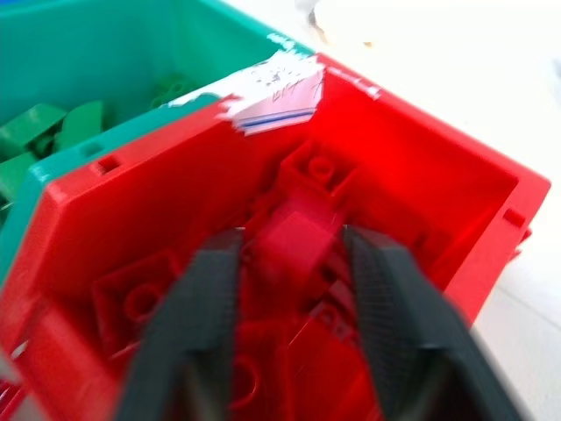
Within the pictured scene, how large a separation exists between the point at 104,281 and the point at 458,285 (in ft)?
0.400

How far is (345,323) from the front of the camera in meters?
0.140

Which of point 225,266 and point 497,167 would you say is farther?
point 497,167

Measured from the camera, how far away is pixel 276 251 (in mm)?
120

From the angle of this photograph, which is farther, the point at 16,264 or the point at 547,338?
the point at 547,338

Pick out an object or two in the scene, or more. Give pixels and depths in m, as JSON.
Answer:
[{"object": "blurry red block", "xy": [296, 235], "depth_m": 0.120}]

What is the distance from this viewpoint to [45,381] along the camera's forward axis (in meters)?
0.108

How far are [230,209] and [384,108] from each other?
0.090 meters

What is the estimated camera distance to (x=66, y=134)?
181 millimetres

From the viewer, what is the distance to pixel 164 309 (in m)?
0.064

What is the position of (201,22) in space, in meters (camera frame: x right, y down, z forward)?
(-0.046, -0.115, 0.214)

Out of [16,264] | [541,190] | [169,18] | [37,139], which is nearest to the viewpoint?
[16,264]

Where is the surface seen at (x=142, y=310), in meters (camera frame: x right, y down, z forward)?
(-0.048, 0.037, 0.125)

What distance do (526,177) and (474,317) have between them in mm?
79

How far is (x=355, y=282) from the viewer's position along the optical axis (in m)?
0.087

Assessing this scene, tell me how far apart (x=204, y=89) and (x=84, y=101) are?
0.107 m

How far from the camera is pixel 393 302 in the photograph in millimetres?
65

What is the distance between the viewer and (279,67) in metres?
0.171
